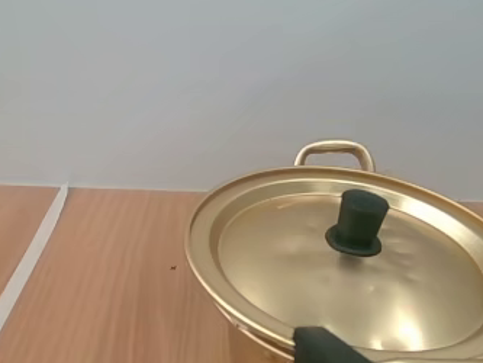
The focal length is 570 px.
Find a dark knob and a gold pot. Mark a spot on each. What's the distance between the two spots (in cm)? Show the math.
Dark knob: at (361, 212), depth ≈ 26.6 cm
Gold pot: at (424, 286), depth ≈ 25.9 cm
Gap across the image ≈ 4.4 cm
Depth gap = 26.6 - 25.9 = 0.7 cm
Total distance = sqrt(gap across the image^2 + depth gap^2) = sqrt(4.4^2 + 0.7^2) = 4.5 cm
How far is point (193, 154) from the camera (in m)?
0.48
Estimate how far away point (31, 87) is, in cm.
45.5
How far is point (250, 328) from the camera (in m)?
0.23
